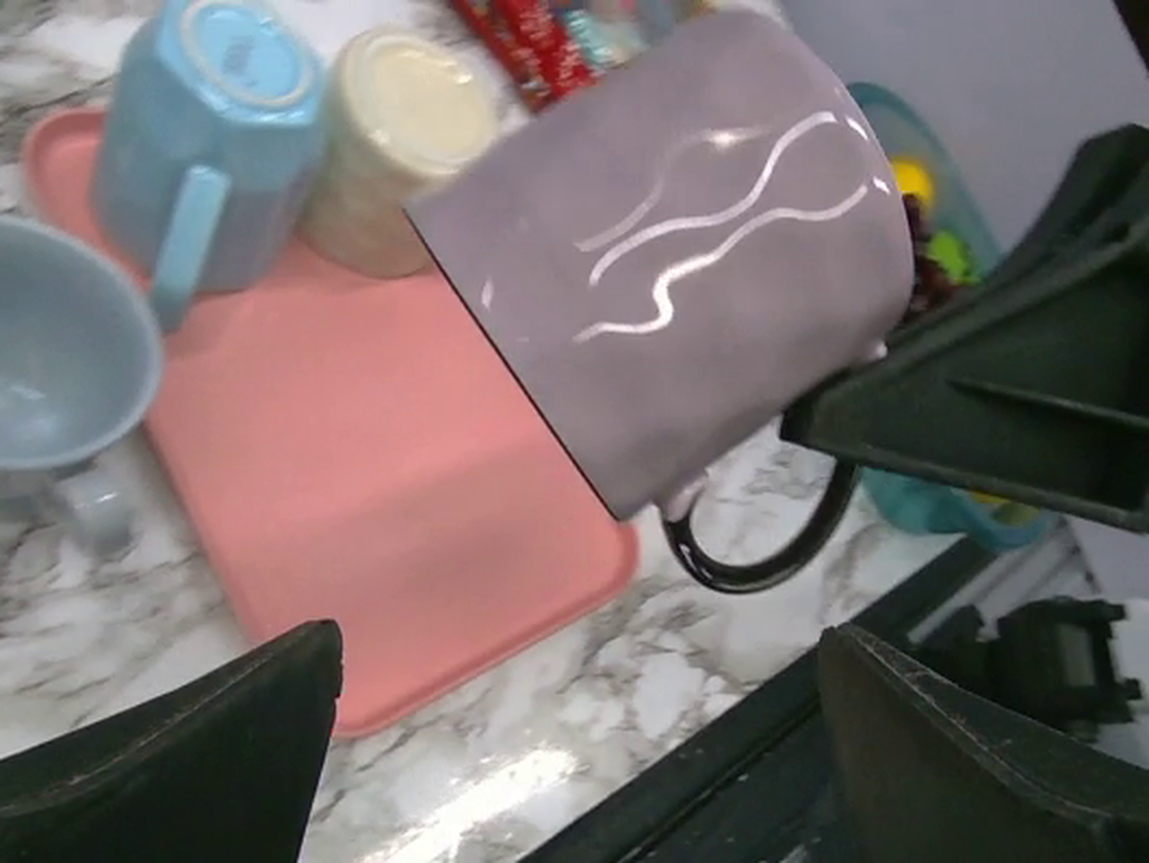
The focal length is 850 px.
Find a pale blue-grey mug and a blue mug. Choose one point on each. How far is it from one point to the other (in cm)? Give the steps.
Pale blue-grey mug: pixel (35, 337), depth: about 29.8 cm
Blue mug: pixel (209, 161), depth: about 32.1 cm
Gap across the image: about 8.8 cm
Depth gap = 32.1 - 29.8 = 2.3 cm
Distance = sqrt(gap across the image^2 + depth gap^2) = sqrt(8.8^2 + 2.3^2) = 9.1 cm
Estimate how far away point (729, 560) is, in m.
0.549
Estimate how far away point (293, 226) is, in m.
0.388
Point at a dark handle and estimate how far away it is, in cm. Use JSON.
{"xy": [733, 580], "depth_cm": 22.0}
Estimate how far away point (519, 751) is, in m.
0.425
